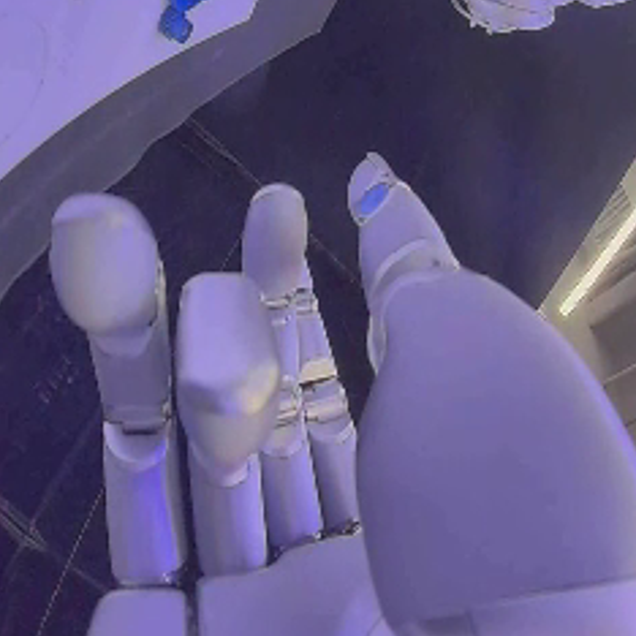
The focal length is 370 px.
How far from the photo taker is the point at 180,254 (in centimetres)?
86.0

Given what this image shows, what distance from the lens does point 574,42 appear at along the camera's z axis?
2.770ft

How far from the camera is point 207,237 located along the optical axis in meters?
0.913

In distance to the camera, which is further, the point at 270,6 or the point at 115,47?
the point at 270,6

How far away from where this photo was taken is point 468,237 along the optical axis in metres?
1.134

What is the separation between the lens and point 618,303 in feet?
7.473

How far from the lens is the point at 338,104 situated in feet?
3.181

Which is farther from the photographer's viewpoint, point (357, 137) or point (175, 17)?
point (357, 137)

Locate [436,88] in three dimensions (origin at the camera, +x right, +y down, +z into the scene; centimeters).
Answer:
(32.7, -53.9, 94.4)

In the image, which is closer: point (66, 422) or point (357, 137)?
point (66, 422)

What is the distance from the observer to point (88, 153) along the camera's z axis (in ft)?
0.861

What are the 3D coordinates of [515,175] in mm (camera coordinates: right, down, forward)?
(630, -379, 1037)

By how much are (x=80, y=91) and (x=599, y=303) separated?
129.60 inches

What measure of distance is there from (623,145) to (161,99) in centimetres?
144.1

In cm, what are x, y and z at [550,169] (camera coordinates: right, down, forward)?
(76.6, -40.7, 102.1)

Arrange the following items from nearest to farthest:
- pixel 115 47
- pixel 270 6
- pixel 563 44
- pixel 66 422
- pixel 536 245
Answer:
pixel 115 47 → pixel 270 6 → pixel 66 422 → pixel 563 44 → pixel 536 245

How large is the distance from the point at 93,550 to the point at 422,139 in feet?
3.784

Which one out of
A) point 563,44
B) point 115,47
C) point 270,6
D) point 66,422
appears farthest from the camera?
point 563,44

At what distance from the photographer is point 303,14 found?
0.552m

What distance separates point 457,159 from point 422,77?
0.761 feet

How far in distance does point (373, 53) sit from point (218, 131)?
0.464 metres

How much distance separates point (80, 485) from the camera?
613 mm

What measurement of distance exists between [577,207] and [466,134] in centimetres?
50.3
